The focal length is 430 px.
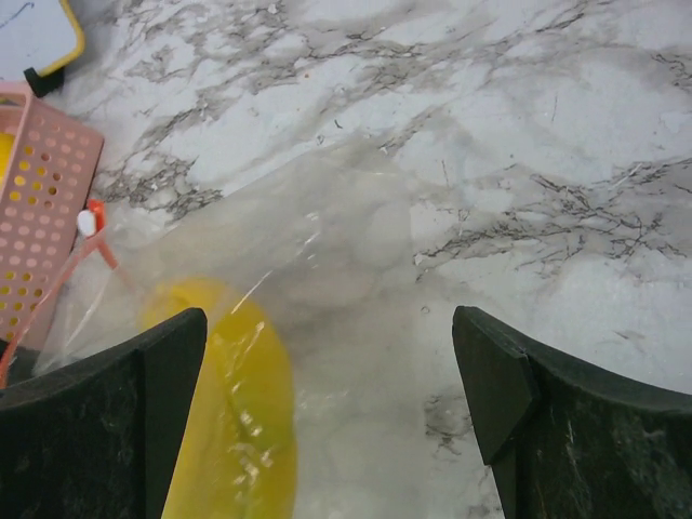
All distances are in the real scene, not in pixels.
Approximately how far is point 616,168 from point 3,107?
586 mm

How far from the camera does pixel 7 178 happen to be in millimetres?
378

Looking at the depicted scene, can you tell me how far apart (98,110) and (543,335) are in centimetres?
50.4

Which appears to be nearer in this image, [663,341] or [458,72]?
[663,341]

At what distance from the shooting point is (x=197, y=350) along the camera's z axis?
13.8 cm

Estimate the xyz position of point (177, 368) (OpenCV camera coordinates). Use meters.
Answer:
(-0.049, 0.031, 0.121)

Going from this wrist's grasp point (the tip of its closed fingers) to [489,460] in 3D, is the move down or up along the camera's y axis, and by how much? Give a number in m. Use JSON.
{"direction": "down", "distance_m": 0.036}

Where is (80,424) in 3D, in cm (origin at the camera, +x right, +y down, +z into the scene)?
(-4.9, 3.0, 7.7)

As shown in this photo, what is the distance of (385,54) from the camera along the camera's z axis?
0.344m

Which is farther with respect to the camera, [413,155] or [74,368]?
[413,155]

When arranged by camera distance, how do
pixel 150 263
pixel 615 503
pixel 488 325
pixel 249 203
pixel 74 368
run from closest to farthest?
pixel 615 503, pixel 74 368, pixel 488 325, pixel 249 203, pixel 150 263

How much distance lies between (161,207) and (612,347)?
39.1cm

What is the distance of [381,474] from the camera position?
0.964 feet

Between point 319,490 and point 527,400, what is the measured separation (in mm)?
264

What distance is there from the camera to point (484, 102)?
306 mm

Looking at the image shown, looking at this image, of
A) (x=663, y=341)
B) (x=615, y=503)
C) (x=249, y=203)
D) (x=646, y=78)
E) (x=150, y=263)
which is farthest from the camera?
(x=150, y=263)

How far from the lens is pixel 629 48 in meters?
0.274

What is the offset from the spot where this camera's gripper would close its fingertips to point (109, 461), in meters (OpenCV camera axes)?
(-0.042, 0.023, -0.062)

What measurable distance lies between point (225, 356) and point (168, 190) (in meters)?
0.250

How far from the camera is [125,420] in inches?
3.66

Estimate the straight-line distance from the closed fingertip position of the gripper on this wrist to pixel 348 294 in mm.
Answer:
175

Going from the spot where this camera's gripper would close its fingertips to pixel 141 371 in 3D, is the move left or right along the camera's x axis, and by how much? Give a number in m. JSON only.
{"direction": "left", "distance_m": 0.042}

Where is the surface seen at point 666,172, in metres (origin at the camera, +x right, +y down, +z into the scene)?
(0.194, -0.054, 0.256)

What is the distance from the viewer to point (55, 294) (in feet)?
1.460

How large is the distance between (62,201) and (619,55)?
1.641ft

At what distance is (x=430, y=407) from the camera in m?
0.288

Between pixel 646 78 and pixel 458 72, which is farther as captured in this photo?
pixel 458 72
